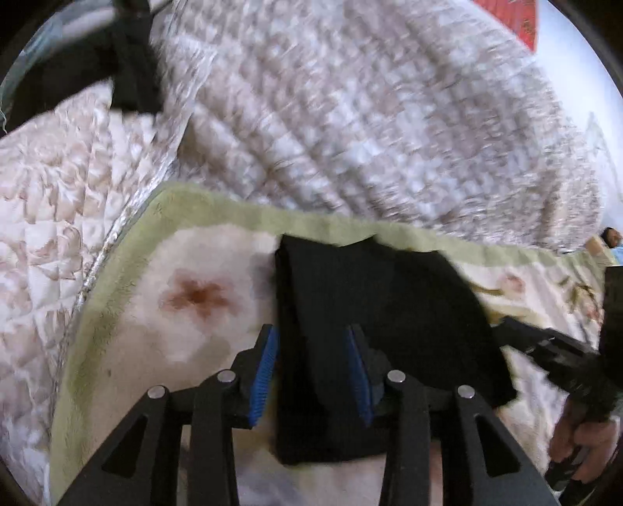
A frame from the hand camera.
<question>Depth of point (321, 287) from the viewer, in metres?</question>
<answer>0.193m</answer>
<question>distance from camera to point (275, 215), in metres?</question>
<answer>0.312m</answer>
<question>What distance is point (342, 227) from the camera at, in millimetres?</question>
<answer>329mm</answer>
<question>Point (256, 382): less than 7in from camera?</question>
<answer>yes</answer>
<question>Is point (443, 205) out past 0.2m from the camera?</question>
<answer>yes</answer>
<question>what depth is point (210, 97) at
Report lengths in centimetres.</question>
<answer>23.8cm</answer>
